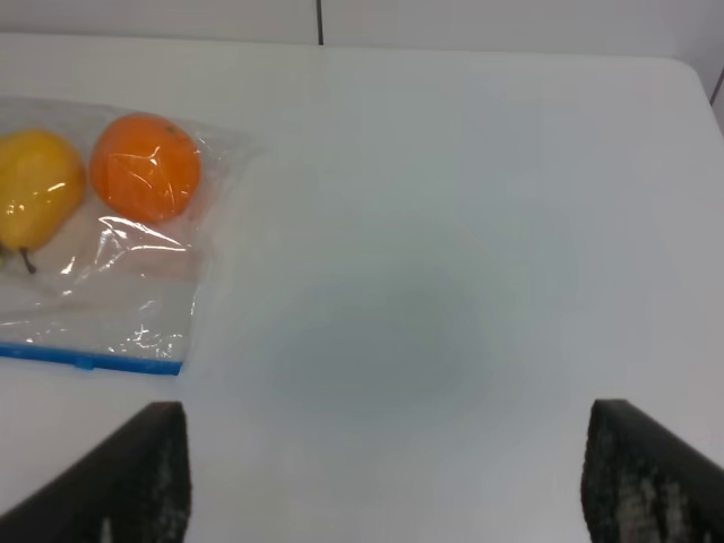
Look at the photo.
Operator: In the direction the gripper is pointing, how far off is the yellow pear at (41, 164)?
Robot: 382 mm
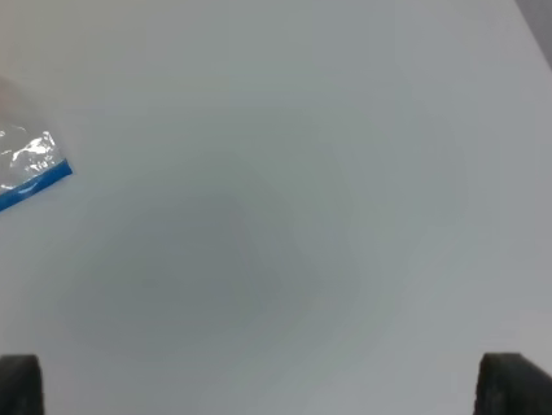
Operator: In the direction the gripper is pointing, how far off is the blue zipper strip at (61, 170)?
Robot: 369 mm
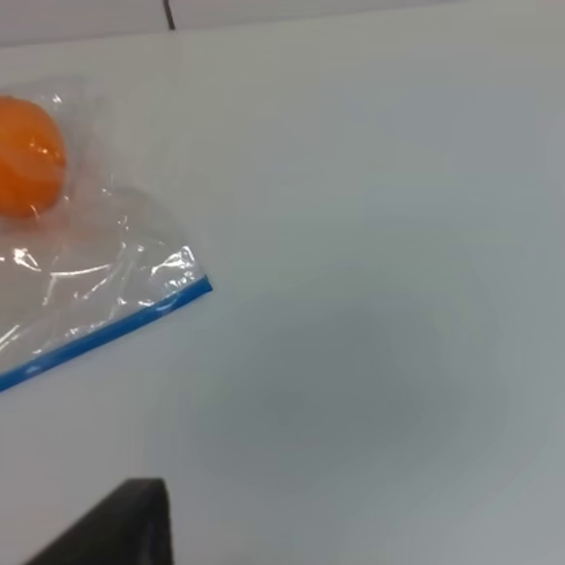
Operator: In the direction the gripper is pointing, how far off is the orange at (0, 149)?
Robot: 398 mm
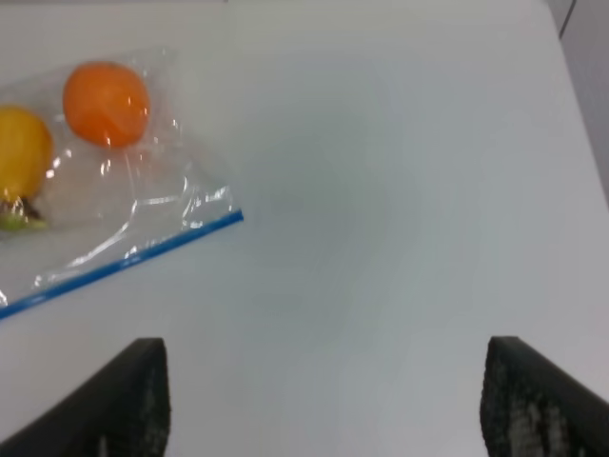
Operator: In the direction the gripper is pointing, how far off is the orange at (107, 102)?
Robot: 408 mm
